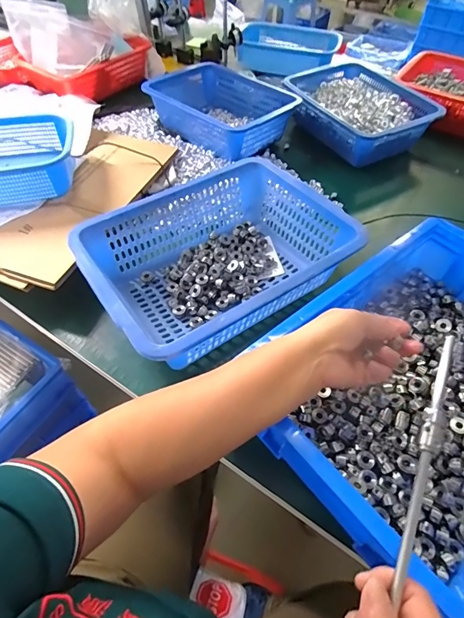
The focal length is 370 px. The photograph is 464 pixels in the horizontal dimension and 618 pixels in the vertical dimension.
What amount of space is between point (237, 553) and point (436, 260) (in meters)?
0.83

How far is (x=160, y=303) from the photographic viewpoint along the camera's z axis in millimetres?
597

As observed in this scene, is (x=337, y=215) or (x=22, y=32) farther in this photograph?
(x=22, y=32)

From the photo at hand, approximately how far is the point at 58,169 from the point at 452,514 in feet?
2.34

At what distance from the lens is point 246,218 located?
2.275 feet

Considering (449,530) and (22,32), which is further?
(22,32)

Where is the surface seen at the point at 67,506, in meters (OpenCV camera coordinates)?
(-0.116, 0.140, 0.262)

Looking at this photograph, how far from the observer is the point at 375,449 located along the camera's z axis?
43.0 centimetres

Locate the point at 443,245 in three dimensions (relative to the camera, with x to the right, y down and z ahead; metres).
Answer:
(0.318, -0.096, 0.556)

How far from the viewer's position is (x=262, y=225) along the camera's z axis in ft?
2.25

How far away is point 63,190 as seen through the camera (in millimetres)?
648

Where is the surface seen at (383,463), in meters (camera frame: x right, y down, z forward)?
(0.173, 0.176, 0.423)

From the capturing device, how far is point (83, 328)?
57.6 centimetres

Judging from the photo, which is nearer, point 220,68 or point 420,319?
point 420,319

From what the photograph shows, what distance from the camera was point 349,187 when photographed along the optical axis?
84.0 cm

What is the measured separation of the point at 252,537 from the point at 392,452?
652 millimetres

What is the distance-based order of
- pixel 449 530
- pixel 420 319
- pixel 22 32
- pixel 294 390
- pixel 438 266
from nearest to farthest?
1. pixel 294 390
2. pixel 449 530
3. pixel 420 319
4. pixel 438 266
5. pixel 22 32

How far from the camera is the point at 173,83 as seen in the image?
0.91 metres

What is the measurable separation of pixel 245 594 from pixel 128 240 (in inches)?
23.36

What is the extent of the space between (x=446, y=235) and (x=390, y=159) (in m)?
0.39

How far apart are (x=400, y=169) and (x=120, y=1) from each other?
846 millimetres

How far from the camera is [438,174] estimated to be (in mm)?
817

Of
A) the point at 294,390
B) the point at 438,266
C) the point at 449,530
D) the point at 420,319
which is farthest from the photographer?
the point at 438,266
